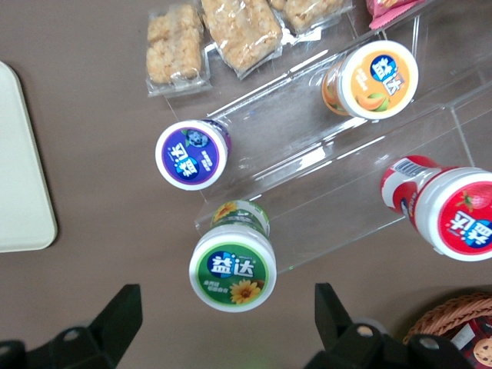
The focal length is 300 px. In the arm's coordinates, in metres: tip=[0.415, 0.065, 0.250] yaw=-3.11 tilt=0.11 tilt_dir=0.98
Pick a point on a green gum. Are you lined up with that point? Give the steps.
Green gum: pixel (231, 267)
Going straight down, the gripper lands at: (236, 262)
Offset right in the picture: about -0.003 m
Offset up in the picture: about -0.003 m
Picture right, in the arm's axes = (cos(yaw), sin(yaw)) = (cos(-3.11), sin(-3.11)) = (-1.000, -0.032)
Picture up, in the arm's axes = (-sin(yaw), cos(yaw)) = (0.032, -1.000)
Move = offset right * picture right + offset up * picture up = -0.003 * (-1.000, -0.032) + (-0.003) * (0.032, -1.000) = (0.003, 0.003) m
New position = tip + move = (0.415, 0.065) + (0.003, 0.003) = (0.418, 0.068) m
Length of the move = sqrt(0.003^2 + 0.003^2) = 0.004 m
Lined up (within 0.02 m)? 0.004 < 0.02, so yes
